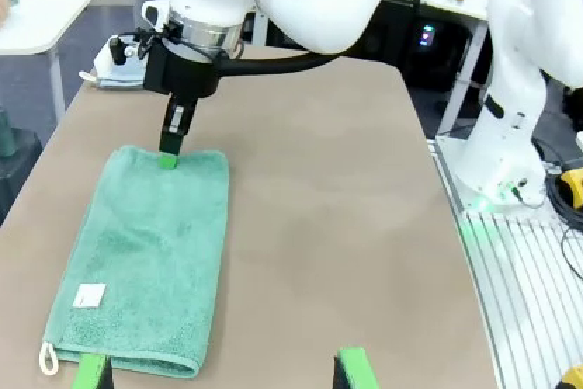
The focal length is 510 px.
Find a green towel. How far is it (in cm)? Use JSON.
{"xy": [151, 239], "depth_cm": 60.4}
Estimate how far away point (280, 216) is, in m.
0.647
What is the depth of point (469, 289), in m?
0.583
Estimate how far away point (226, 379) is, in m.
0.485
